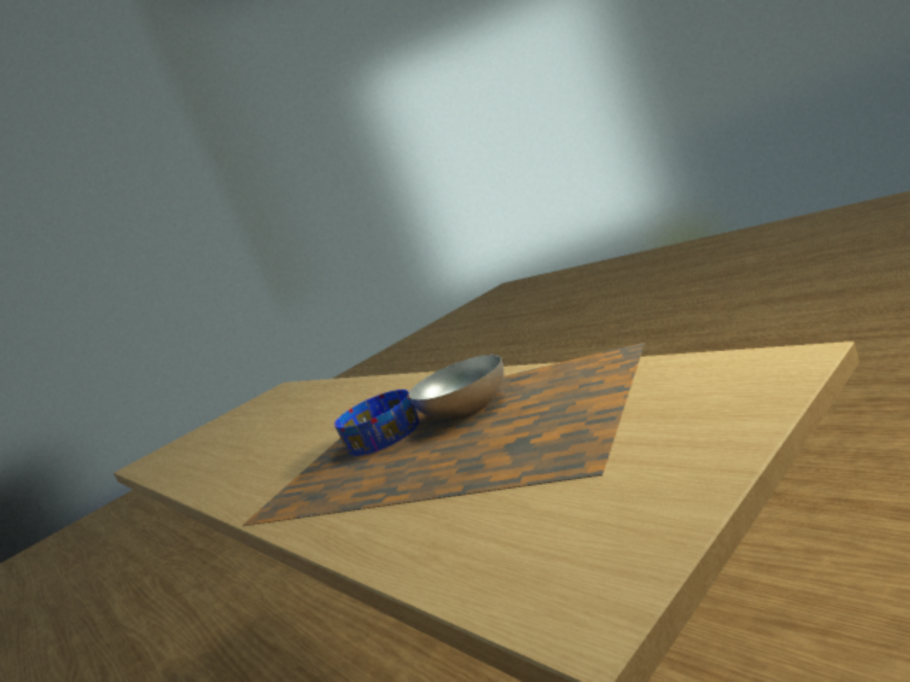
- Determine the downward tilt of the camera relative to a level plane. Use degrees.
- about 12°
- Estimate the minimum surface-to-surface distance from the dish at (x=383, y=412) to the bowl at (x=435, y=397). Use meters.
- about 0.007 m
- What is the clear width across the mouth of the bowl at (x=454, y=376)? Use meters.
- about 0.150 m
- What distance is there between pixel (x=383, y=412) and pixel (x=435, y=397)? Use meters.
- about 0.201 m
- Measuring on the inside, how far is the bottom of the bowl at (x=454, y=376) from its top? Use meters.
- about 0.050 m
